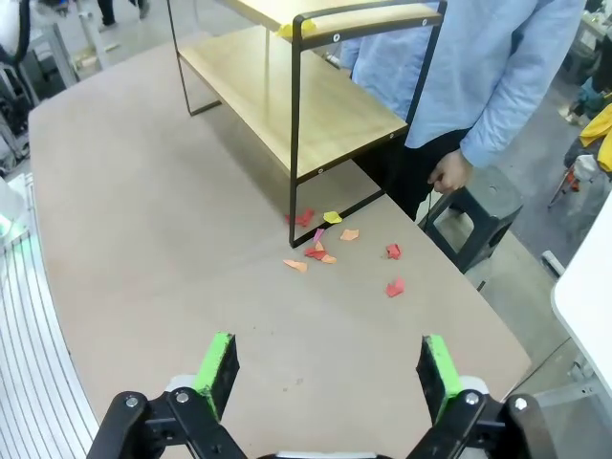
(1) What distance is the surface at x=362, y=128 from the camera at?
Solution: 43.8 cm
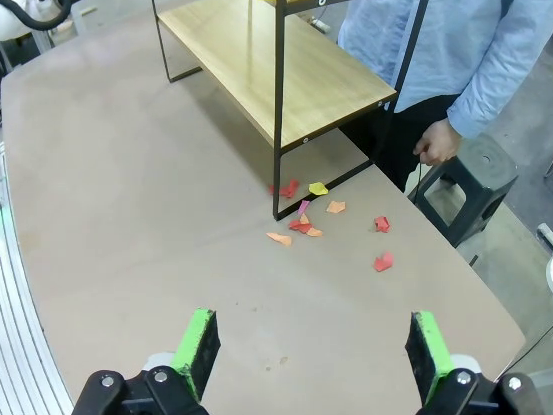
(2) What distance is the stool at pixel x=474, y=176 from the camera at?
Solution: 99.2 cm
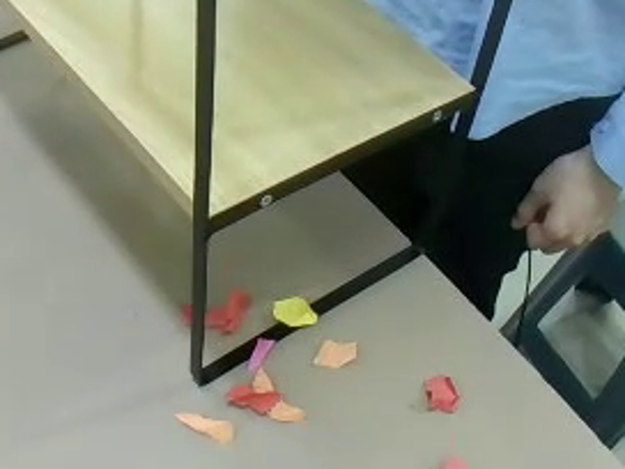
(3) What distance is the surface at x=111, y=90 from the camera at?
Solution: 46.9 cm
